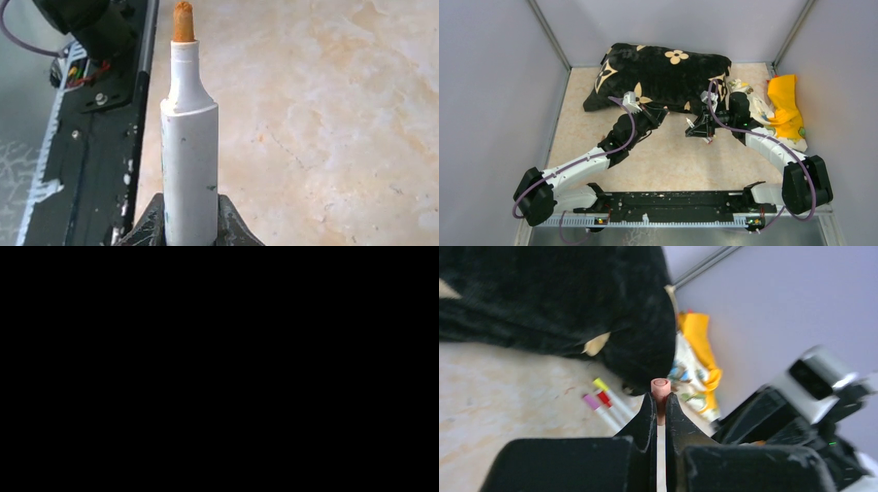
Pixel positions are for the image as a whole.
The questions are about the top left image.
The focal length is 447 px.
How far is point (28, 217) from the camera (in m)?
0.465
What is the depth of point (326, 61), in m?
0.424
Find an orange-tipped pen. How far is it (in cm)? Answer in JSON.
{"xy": [188, 132], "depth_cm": 9.4}
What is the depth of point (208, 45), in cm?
50.6
